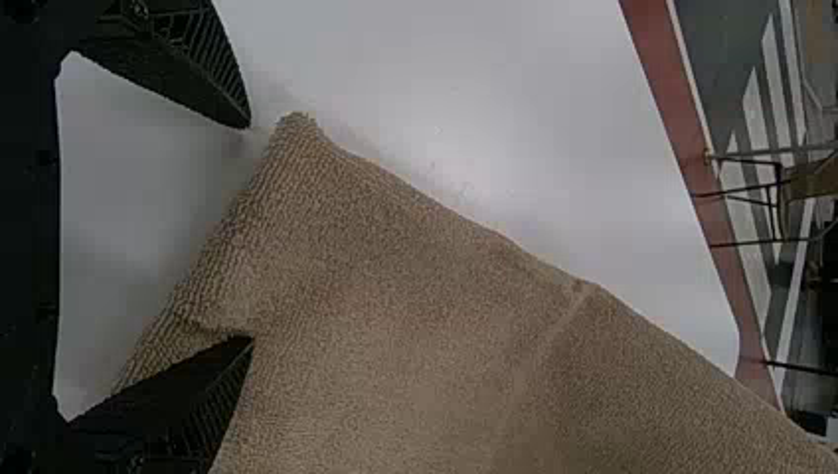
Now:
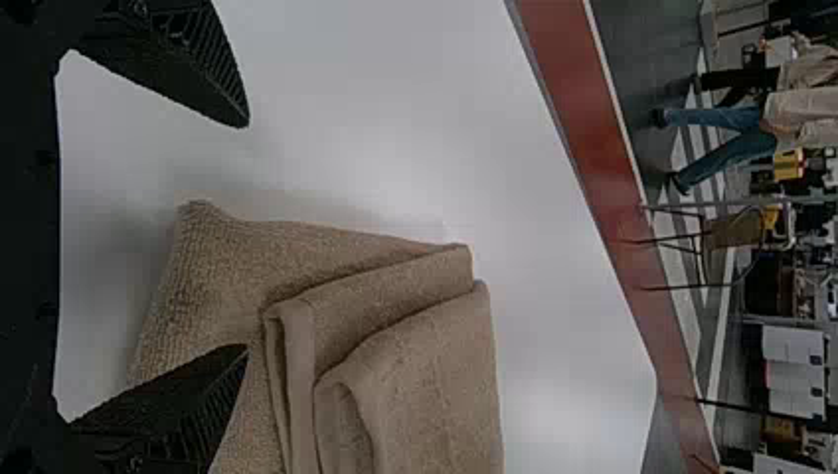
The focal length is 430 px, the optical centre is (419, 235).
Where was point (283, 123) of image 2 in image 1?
[316, 22]
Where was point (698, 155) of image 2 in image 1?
[775, 96]
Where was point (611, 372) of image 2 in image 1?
[692, 329]
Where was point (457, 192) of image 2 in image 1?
[524, 117]
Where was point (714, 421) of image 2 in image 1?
[783, 384]
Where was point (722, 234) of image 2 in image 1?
[801, 183]
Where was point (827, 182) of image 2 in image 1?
out of view
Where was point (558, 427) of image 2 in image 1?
hidden
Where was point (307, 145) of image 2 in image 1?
[346, 51]
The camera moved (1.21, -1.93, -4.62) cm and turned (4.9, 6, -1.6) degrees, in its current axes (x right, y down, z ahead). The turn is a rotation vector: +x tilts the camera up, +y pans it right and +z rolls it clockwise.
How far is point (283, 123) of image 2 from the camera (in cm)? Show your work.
Match in image 1: (316, 22)
Lens distortion: small
Corrected for the turn = (316, 22) rotated by (-4.9, -6, 1.6) degrees = (277, 57)
Disparity in y = 57 - 123 = -66 px
Pixels from centre = 57 - 235 = -178 px
Depth = (focal length · move down - pixels from centre · move ahead) / disparity = (430 · (-1.93) - (-178) · (-4.62)) / (-66) = (-829.9 - 822.36) / (-66) = -1652.26 / (-66) = 25.0 cm
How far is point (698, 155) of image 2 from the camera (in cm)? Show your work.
Match in image 1: (775, 96)
Lens distortion: small
Corrected for the turn = (775, 96) rotated by (-4.9, -6, 1.6) degrees = (701, 153)
Disparity in x = 701 - 698 = 3 px, too small to triangulate
Depth ≈ 460.9 cm
